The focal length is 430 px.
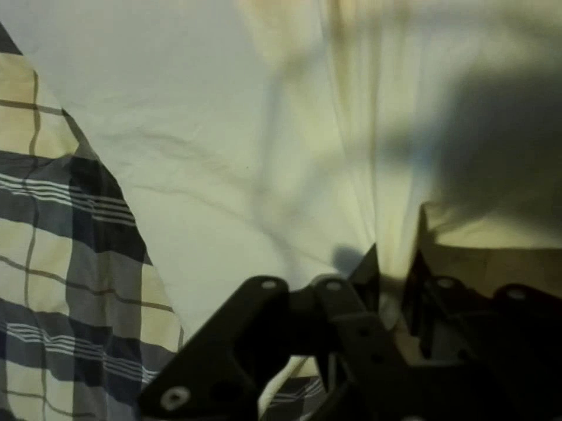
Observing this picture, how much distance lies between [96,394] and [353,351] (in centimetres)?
93.7

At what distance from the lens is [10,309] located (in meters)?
0.851

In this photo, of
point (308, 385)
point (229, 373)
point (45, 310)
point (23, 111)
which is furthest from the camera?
point (45, 310)

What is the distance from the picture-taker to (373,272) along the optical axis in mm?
132

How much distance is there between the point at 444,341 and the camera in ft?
0.360

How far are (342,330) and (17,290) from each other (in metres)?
0.883

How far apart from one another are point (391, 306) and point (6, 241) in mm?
857

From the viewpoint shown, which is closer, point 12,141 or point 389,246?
point 389,246

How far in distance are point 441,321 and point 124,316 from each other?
2.459 ft

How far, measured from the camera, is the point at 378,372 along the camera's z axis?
8.3 cm

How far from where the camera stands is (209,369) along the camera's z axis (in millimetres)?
93

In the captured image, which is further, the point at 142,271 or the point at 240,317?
the point at 142,271

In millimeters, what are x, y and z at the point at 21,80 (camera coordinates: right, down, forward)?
(-383, -194, 671)

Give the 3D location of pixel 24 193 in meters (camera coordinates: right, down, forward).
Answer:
(-0.423, -0.027, 0.748)

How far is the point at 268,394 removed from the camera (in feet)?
0.330

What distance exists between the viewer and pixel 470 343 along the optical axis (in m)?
0.092

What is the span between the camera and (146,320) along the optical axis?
0.763m
